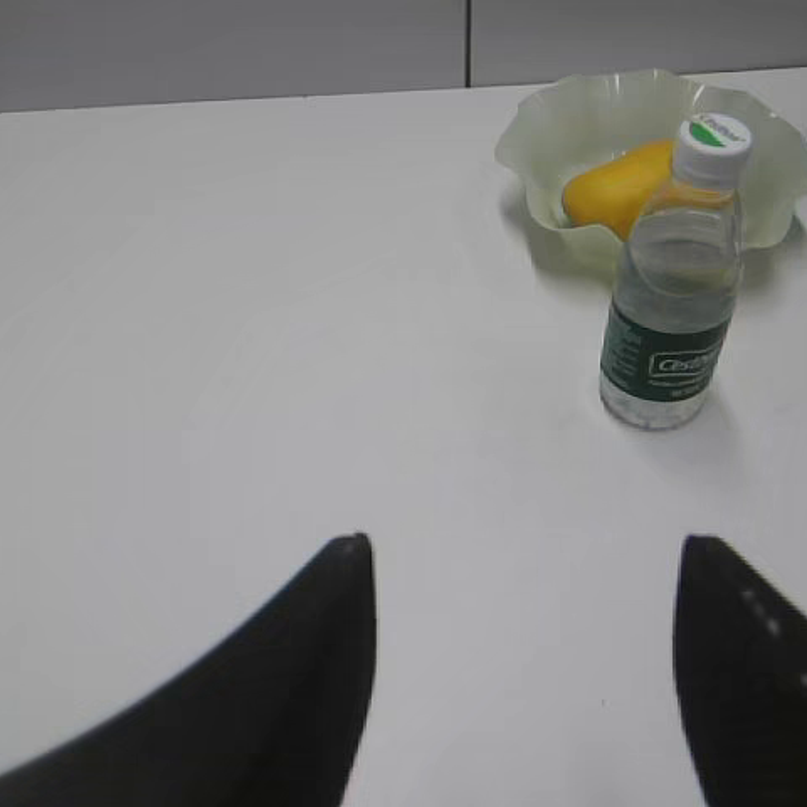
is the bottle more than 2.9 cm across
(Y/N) Y
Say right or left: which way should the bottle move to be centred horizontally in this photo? left
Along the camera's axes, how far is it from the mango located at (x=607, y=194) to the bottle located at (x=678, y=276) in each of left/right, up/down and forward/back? right by 1.3 cm, down by 7.1 cm, back by 15.3 cm
